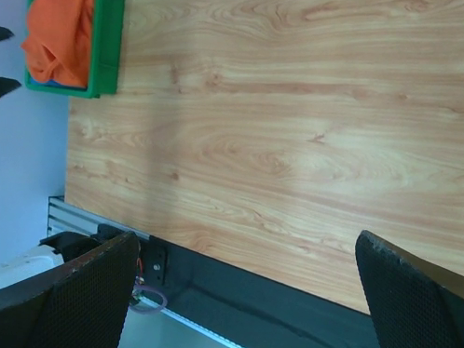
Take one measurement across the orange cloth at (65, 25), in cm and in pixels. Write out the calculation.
True span ~ 11.1 cm
Endpoints: (27, 23), (91, 27)
Span in pixels = sqrt((91 - 27)**2 + (27 - 23)**2) = 64 px
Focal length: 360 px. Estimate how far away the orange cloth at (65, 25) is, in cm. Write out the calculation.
Distance = focal length * true span / span in pixels = 360 * 11.1 / 64 = 62.4 cm
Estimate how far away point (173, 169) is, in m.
0.614
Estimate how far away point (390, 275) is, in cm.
11.3
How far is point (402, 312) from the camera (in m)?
0.105
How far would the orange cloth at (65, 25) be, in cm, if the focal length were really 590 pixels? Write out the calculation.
Distance = focal length * true span / span in pixels = 590 * 11.1 / 64 = 102.3 cm
